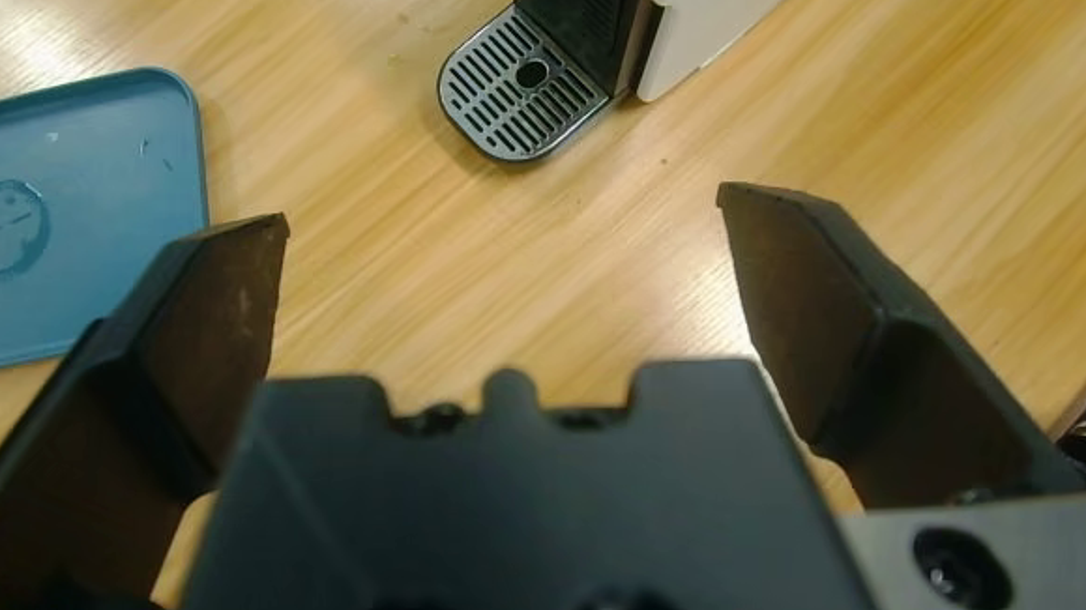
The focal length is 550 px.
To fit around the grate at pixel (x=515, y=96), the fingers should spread 0.08 m.
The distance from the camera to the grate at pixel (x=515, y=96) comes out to 0.32 m.
